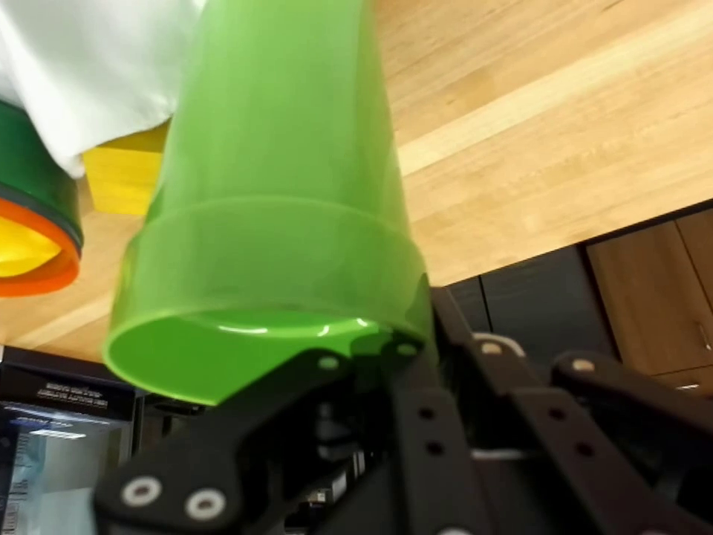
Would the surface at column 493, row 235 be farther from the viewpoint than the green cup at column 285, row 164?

Yes

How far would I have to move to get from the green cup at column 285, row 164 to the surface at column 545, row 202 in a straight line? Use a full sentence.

Going straight from the green cup at column 285, row 164 to the surface at column 545, row 202 covers 309 millimetres.

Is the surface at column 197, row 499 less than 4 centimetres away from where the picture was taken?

No

